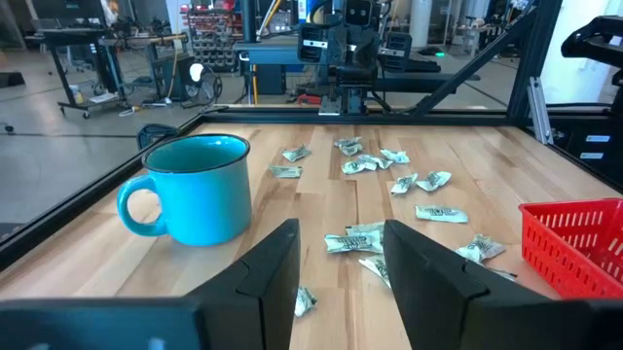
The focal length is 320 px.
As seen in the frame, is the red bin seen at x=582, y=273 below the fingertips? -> Yes.
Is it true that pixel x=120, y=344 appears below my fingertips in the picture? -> Yes.
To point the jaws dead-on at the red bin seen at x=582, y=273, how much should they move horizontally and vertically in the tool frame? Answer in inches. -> To face the red bin head-on, the hand should translate 8 inches to the right and 4 inches down.
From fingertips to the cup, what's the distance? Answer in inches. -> The cup lies roughly 9 inches from the fingertips.
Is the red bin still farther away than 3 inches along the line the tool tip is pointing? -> yes
